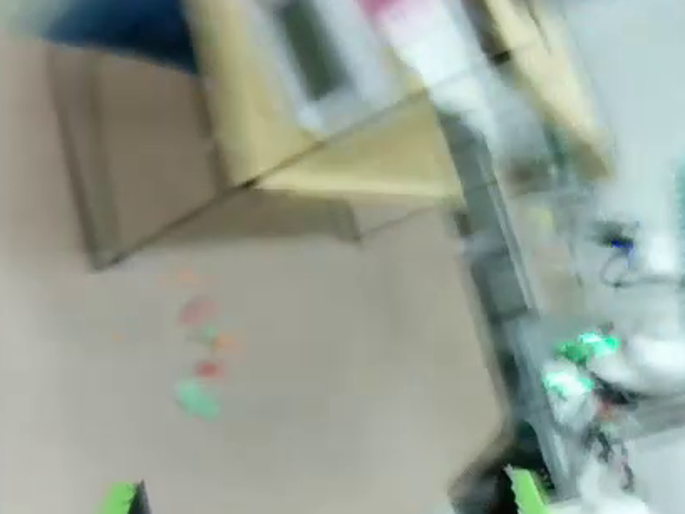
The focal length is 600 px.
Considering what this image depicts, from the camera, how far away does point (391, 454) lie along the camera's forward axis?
0.740 m

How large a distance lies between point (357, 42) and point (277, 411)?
353mm

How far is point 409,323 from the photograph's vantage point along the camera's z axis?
0.915m

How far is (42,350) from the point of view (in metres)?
0.381

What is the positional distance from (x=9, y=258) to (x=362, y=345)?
0.482m

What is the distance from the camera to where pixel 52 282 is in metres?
0.409

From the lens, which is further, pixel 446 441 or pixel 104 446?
pixel 446 441

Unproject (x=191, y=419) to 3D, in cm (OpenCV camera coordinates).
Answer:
(-12.6, 13.4, 47.9)

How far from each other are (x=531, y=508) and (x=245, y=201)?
57.0 centimetres

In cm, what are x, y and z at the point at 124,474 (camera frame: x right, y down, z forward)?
(-16.0, 15.6, 40.1)

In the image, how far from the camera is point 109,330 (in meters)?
0.440

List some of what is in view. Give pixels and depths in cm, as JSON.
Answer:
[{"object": "shelf", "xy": [317, 131], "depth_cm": 46.0}]

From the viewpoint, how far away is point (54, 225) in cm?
42.5

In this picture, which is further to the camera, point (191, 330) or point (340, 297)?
point (340, 297)

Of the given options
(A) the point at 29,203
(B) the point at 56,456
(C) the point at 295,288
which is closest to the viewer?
(B) the point at 56,456

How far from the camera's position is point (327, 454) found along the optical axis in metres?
0.626

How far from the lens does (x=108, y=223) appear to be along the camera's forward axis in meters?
0.474

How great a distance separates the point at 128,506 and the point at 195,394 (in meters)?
0.388
